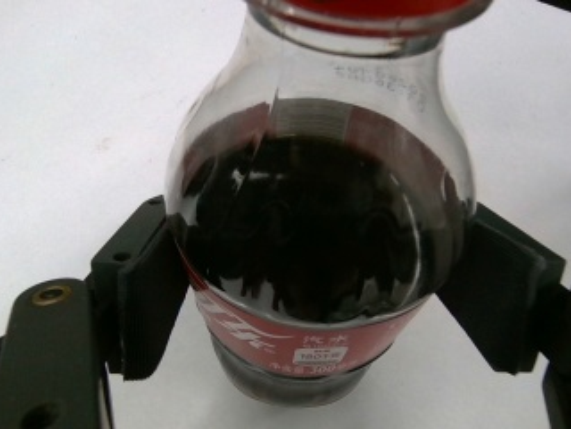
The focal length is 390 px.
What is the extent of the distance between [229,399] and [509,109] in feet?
0.895

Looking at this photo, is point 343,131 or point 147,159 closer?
point 343,131

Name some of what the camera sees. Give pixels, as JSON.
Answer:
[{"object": "clear bottle", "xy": [316, 233]}, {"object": "red label", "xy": [295, 336]}]

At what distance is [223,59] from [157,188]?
0.414ft

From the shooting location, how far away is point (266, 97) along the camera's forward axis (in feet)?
0.203

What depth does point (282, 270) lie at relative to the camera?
0.211 feet

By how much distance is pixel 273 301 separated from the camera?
0.213 feet

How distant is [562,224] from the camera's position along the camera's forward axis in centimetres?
23.2

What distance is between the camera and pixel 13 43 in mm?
287

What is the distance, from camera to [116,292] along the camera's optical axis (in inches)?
2.64

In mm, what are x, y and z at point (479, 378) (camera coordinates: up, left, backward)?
(-76, -90, -181)

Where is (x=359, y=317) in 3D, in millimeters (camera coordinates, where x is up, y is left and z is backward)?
(-18, -13, -66)

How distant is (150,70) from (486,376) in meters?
0.283

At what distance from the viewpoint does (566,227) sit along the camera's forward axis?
231mm

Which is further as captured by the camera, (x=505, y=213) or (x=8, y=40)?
(x=8, y=40)

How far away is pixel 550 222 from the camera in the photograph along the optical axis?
23.2cm

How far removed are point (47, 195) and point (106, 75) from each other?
4.16 inches

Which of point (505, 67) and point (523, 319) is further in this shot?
point (505, 67)
